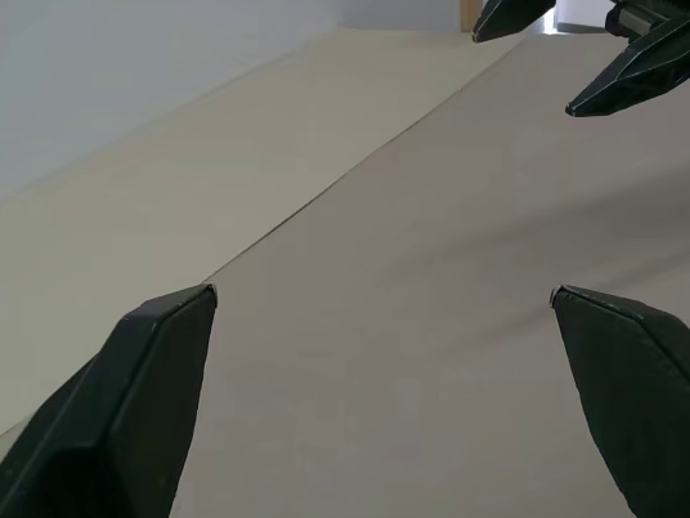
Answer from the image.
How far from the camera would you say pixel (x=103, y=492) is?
Roughly 60 mm.
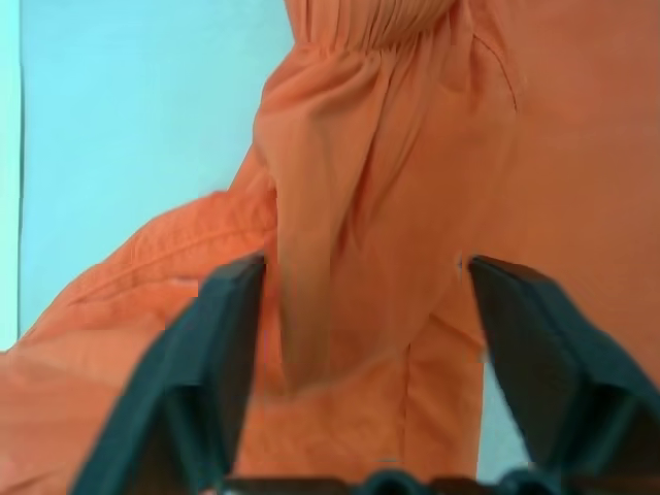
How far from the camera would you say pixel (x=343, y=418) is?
Roughly 138 mm.
